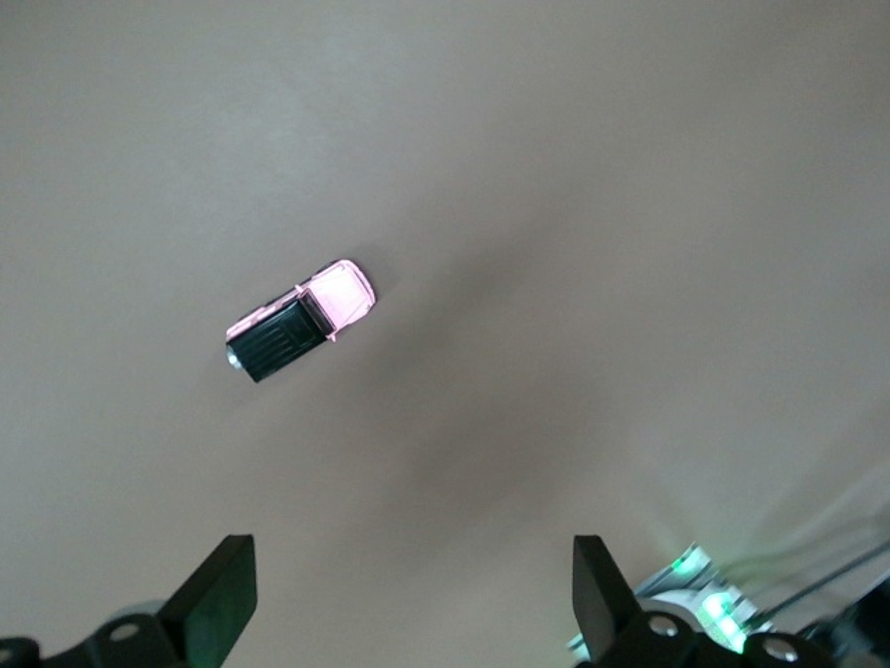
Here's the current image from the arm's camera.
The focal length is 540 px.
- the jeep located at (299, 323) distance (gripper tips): 31.0 cm
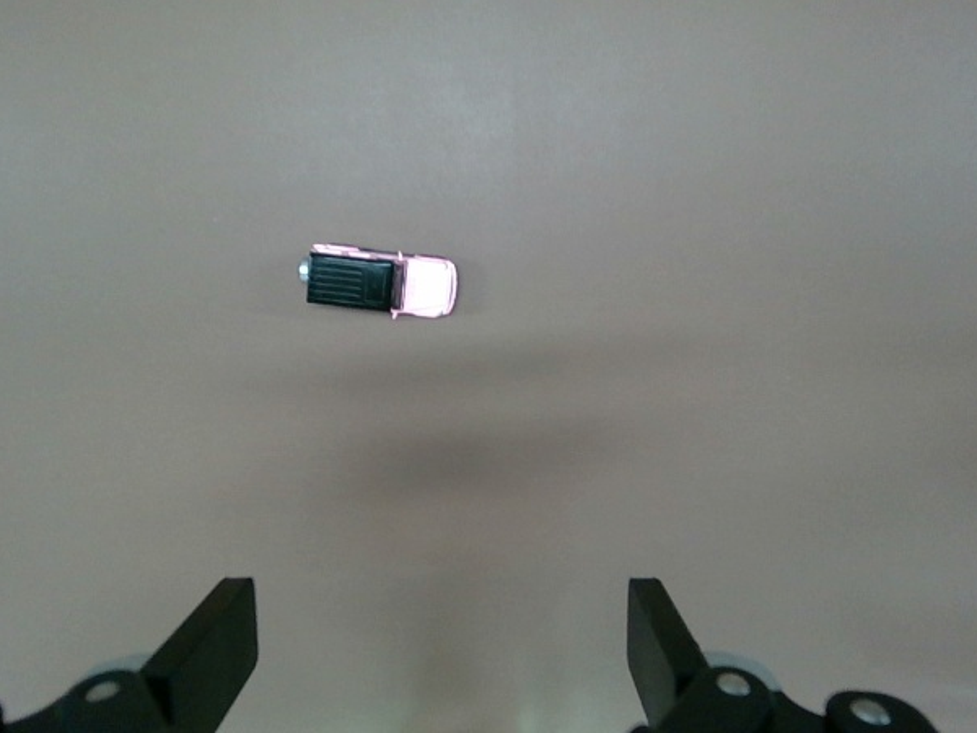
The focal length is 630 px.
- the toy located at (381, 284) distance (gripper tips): 38.6 cm
